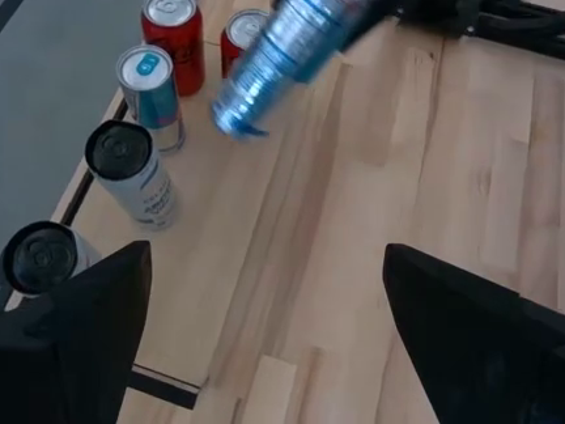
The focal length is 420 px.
(1) Which of the image's two halves, left or right, should you print if you want the blue can @ (143, 66) out of the print?
Solution: right
(2) Suppose the blue can @ (143, 66) moved straight down the image without any sideways drift. Would it end up in the left half of the frame?
Solution: yes
